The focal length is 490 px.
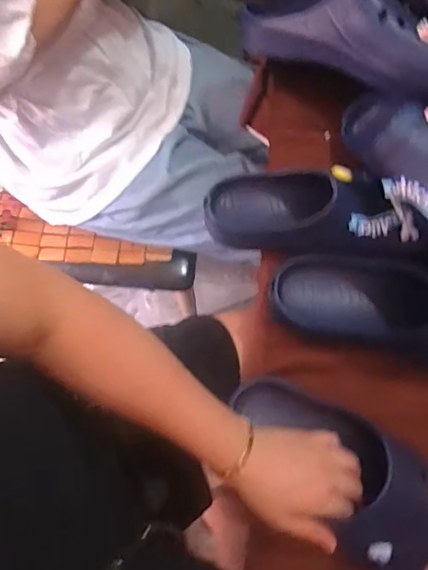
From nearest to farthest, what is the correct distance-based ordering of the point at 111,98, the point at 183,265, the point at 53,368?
the point at 53,368, the point at 111,98, the point at 183,265

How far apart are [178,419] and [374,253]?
0.284m

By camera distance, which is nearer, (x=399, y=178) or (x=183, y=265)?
(x=399, y=178)

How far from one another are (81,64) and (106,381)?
458 millimetres

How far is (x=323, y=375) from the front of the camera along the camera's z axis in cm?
55.5

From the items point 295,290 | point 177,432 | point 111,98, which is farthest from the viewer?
point 111,98

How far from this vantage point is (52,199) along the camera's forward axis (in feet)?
2.382

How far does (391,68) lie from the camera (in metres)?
0.561

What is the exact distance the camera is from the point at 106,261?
0.800m

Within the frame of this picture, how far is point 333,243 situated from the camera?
1.810 ft

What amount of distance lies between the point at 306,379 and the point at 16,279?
337mm

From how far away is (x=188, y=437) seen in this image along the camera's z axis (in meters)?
0.435

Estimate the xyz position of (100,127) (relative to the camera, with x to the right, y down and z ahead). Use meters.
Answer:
(-0.166, -0.233, 0.709)

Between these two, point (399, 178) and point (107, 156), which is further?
point (107, 156)

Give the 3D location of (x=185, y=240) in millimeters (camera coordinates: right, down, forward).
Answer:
(-44, -74, 777)

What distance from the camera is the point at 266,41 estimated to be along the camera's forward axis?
2.050ft

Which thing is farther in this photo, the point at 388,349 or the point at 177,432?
the point at 388,349

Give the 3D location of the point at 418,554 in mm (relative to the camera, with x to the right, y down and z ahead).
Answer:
(185, 243, 451)

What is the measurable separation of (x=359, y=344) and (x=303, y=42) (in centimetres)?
37.9

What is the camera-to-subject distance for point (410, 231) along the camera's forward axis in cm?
53.4

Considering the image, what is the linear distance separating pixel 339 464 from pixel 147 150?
512mm

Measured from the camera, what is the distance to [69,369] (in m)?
0.390

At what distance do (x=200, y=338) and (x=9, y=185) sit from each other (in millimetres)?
380
